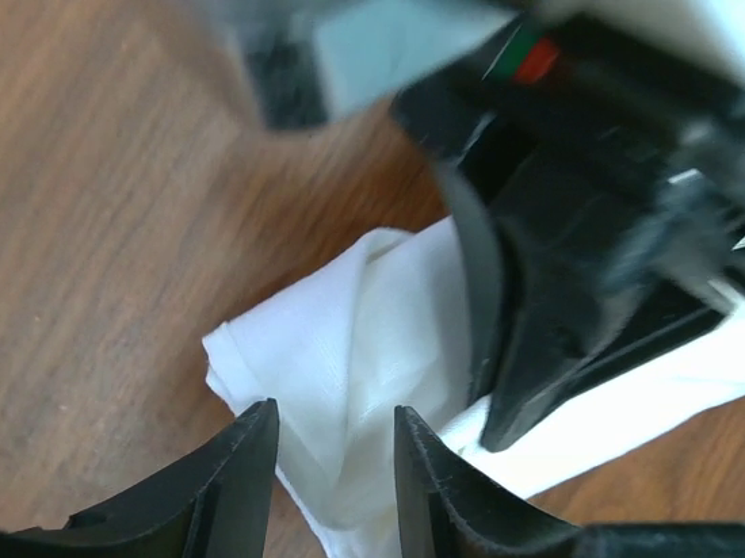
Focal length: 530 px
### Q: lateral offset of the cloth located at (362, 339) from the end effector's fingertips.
Should be 0.8 cm to the right.

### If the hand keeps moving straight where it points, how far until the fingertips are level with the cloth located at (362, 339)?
The cloth located at (362, 339): 3.2 cm.

